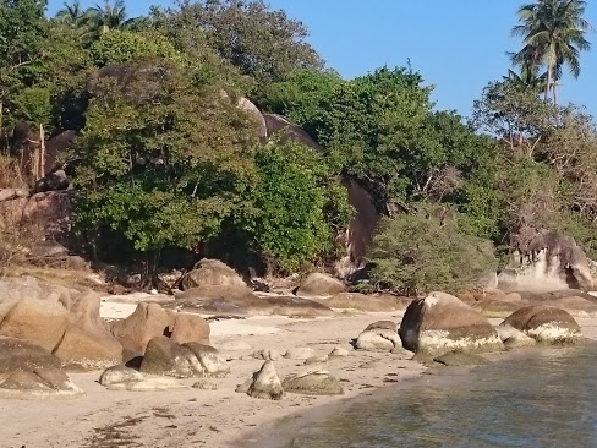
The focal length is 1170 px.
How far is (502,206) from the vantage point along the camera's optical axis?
4457cm

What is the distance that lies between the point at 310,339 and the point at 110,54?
58.1 ft

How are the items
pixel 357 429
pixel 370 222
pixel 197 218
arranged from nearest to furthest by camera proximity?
pixel 357 429, pixel 197 218, pixel 370 222

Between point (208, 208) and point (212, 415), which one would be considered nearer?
point (212, 415)

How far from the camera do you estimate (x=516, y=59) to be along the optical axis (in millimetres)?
62984

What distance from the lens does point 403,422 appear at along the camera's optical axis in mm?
17943

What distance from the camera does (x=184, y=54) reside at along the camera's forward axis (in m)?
44.4

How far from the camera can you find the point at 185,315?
81.4 feet

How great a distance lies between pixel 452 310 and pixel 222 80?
14109mm

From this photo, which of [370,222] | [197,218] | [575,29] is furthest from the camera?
[575,29]

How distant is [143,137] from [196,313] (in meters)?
8.93

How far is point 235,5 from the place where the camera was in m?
60.9

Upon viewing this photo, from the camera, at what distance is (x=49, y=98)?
41325 millimetres

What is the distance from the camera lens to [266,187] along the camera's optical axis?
37.3m

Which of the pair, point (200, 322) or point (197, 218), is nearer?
point (200, 322)

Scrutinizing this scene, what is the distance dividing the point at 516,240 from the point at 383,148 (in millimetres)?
6572

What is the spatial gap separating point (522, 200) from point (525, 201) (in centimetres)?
16

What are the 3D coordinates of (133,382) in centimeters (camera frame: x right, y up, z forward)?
(-259, -253, 1952)

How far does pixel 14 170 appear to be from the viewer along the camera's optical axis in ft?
135

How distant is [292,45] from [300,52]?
32.1 inches

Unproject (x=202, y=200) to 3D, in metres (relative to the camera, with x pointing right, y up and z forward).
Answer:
(-2.82, 0.74, 36.05)

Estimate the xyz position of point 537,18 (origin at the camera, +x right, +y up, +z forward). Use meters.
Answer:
(13.03, 11.17, 62.36)

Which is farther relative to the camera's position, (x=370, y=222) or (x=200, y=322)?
(x=370, y=222)
